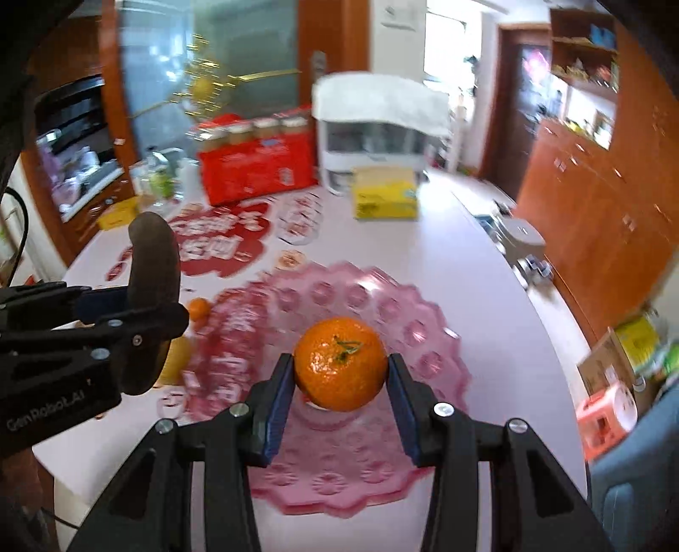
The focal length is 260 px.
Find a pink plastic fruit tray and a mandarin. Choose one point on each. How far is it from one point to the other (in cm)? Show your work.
Pink plastic fruit tray: pixel (338, 463), depth ≈ 20.0 cm
Mandarin: pixel (340, 357), depth ≈ 10.3 cm
Offset across the image ≈ 12.9 cm
Depth offset = 20.0 - 10.3 = 9.7 cm
Distance = sqrt(offset across the image^2 + depth offset^2) = sqrt(12.9^2 + 9.7^2) = 16.1 cm
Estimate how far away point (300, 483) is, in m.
0.172
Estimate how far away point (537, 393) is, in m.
0.251
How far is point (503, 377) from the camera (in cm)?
27.4
